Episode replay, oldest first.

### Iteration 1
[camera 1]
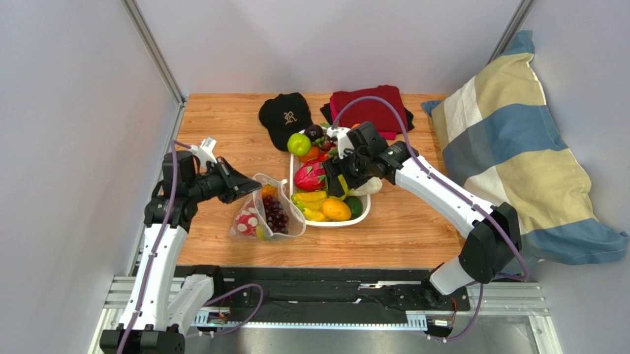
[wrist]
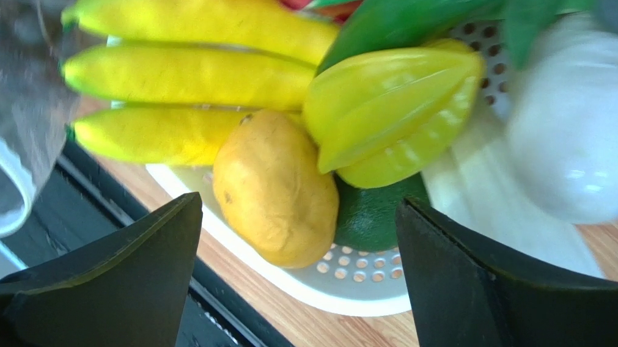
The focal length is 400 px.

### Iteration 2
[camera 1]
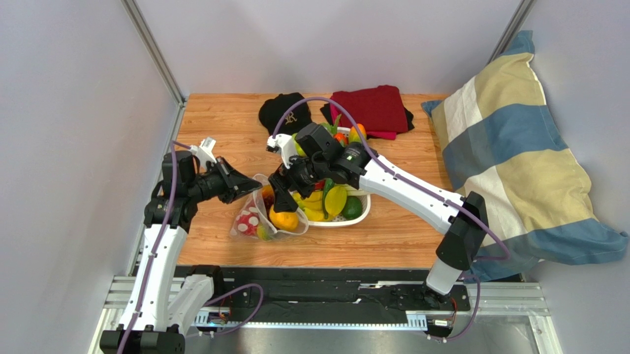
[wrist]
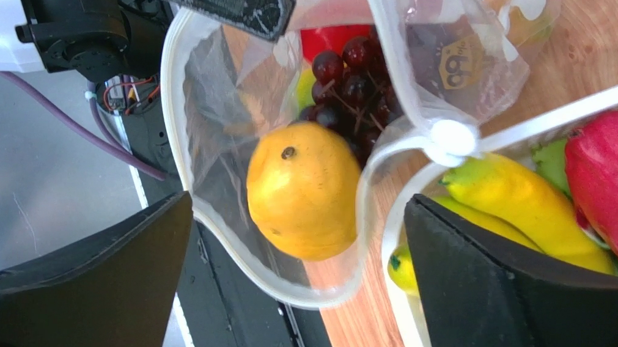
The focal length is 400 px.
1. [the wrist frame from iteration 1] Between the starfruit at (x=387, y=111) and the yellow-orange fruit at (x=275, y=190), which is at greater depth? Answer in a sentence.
Of the starfruit at (x=387, y=111) and the yellow-orange fruit at (x=275, y=190), the one farther from the camera is the yellow-orange fruit.
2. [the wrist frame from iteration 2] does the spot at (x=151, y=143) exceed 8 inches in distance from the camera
Yes
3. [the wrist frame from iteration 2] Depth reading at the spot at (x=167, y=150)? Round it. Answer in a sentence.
The distance from the camera to the spot at (x=167, y=150) is 17 inches.
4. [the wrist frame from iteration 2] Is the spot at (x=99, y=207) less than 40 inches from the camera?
Yes
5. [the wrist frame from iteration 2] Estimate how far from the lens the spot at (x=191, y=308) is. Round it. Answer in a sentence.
Seen from the camera, the spot at (x=191, y=308) lies at a depth of 17 inches.
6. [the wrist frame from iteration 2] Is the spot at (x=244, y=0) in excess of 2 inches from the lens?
Yes
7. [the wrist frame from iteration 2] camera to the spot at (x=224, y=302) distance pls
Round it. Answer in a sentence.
The spot at (x=224, y=302) appears at a camera distance of 16 inches.
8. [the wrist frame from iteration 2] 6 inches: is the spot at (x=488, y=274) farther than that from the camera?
No
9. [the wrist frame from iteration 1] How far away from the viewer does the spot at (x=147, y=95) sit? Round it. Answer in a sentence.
The spot at (x=147, y=95) is at a depth of 8 inches.
